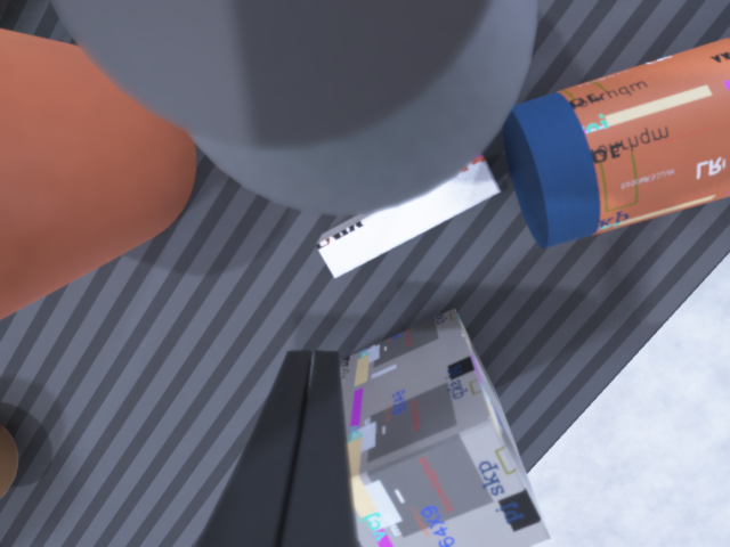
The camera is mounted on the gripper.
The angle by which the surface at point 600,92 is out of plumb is 31 deg.
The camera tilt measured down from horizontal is 74 deg.
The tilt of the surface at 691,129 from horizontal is 10 deg.
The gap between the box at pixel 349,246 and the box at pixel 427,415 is 3.4 cm.
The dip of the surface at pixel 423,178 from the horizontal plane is 66 deg.
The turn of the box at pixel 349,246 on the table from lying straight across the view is 29 deg.
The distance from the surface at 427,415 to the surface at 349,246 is 6.5 cm.
